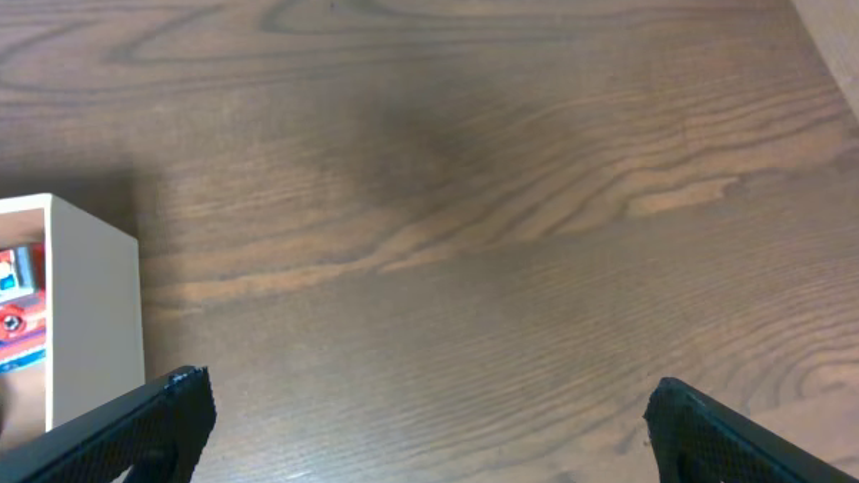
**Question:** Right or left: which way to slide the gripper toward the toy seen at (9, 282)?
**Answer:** left

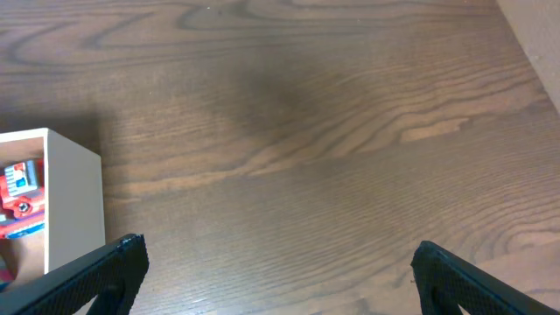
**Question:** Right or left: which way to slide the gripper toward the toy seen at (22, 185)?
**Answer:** left

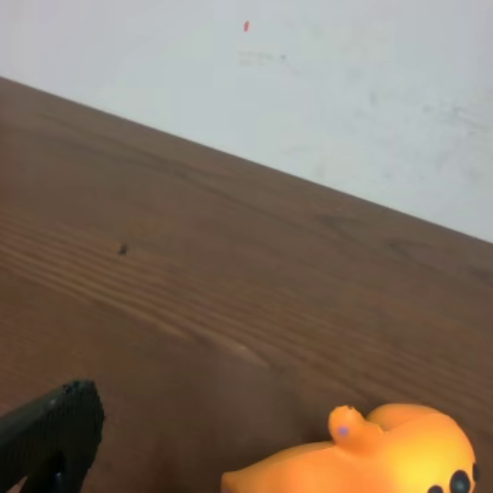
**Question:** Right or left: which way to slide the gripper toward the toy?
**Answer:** right

